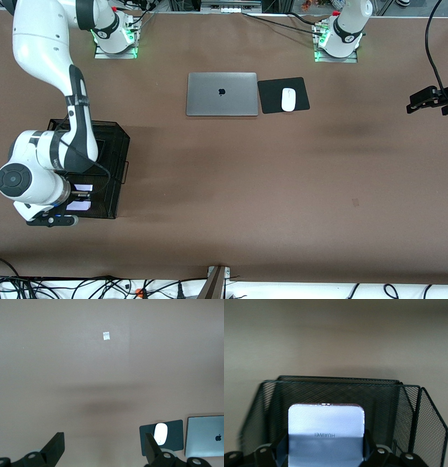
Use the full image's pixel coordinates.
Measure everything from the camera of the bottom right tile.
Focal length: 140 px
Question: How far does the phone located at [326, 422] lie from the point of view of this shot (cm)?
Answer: Approximately 13.4 cm

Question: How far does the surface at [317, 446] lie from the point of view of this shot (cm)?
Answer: Approximately 13.4 cm

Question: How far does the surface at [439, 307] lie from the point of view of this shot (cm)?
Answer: Approximately 27.9 cm

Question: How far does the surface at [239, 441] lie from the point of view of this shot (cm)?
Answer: Approximately 13.7 cm

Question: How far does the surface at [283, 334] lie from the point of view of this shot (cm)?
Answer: Approximately 25.2 cm

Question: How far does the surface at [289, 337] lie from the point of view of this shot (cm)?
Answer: Approximately 25.3 cm

